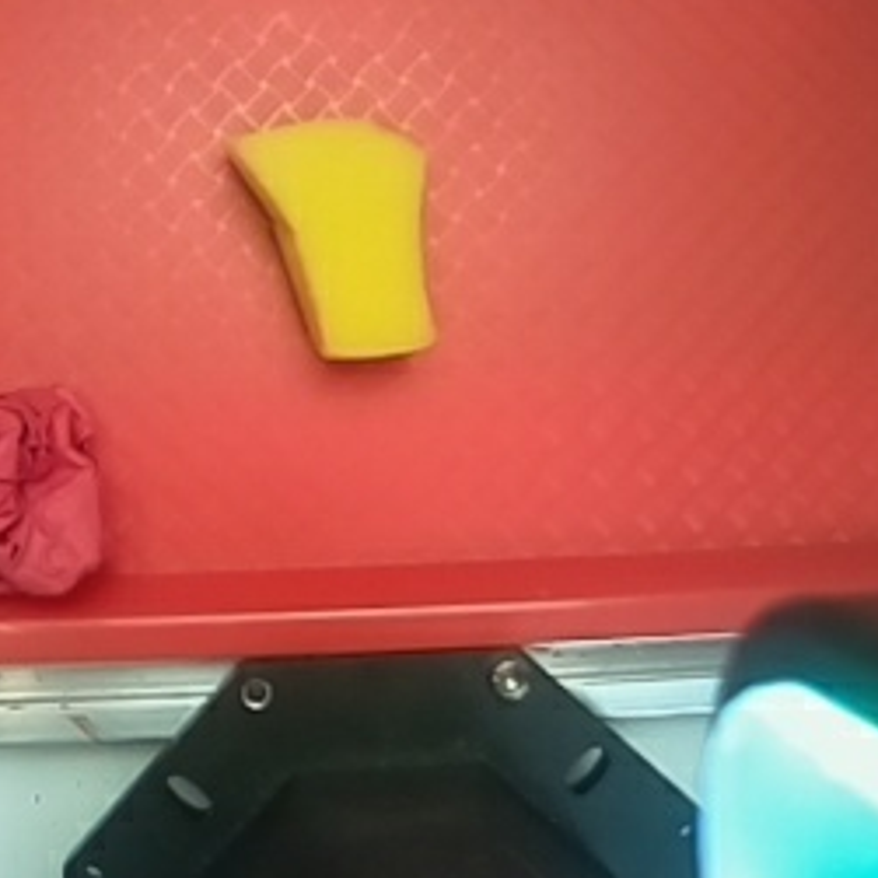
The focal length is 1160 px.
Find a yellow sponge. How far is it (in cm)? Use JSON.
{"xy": [337, 187], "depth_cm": 27.7}
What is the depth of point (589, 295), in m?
0.292
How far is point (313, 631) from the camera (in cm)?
27.1
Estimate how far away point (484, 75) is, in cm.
29.4
